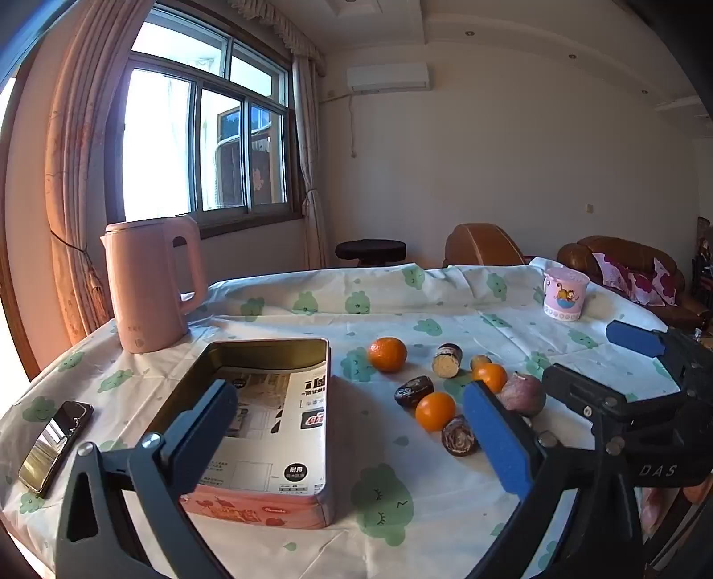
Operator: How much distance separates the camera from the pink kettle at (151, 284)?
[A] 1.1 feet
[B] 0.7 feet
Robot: A
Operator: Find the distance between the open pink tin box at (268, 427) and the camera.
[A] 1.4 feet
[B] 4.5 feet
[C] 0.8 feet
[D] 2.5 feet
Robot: C
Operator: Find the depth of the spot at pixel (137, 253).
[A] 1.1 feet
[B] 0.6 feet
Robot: A
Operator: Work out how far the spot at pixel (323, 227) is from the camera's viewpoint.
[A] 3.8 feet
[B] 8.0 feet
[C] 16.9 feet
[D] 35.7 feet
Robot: B
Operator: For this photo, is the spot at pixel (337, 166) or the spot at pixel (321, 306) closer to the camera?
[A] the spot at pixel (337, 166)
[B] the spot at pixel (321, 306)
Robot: B
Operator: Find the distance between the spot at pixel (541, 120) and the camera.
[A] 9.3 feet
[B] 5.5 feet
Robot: B
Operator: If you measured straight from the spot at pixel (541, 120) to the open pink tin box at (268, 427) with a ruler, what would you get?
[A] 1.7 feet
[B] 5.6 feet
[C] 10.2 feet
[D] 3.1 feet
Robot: C
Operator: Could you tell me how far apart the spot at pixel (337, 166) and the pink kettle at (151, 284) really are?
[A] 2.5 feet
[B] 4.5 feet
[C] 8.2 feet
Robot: C
